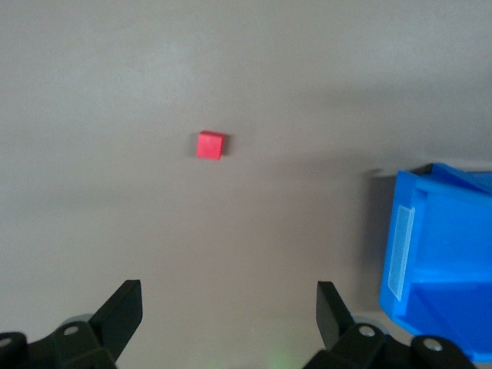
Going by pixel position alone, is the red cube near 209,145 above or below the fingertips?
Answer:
above
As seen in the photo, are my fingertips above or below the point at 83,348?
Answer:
above
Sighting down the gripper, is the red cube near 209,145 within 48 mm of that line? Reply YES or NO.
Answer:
NO
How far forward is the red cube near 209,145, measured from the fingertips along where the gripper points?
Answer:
26.5 cm
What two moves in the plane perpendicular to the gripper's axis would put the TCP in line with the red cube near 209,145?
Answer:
4.5 cm left and 9.9 cm up
